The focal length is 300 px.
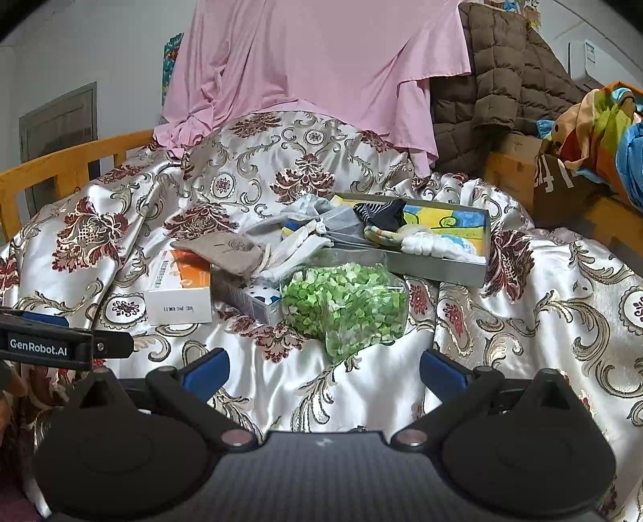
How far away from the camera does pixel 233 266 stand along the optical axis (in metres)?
0.311

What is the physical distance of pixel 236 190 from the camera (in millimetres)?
671

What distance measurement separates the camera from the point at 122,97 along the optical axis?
3.486 feet

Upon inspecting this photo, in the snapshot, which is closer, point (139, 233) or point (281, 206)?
point (139, 233)

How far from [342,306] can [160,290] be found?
0.192 meters

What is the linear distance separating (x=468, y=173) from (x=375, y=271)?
637 mm

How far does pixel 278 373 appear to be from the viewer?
0.275 meters

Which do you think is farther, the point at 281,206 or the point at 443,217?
the point at 281,206

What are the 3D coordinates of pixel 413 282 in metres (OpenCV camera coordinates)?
(0.117, 0.005, 0.385)

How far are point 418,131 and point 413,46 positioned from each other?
13.31 inches

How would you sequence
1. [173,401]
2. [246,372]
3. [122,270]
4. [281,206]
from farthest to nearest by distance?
[281,206] → [122,270] → [246,372] → [173,401]

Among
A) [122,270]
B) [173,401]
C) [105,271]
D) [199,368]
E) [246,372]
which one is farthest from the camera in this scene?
[122,270]

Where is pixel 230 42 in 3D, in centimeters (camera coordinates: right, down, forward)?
(-40.4, -101.3, 92.9)

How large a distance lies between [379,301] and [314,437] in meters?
0.248

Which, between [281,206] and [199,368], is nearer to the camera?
[199,368]

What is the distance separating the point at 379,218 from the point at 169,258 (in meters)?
0.298

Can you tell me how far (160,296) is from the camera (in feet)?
0.920

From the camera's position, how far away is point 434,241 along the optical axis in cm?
36.2

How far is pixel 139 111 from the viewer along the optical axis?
1106mm

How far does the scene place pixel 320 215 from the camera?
1.404 feet

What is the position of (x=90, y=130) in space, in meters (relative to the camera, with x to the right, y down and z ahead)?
(-1.319, -0.832, 1.123)

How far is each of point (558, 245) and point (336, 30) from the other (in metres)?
1.148

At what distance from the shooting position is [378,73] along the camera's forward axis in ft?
3.203
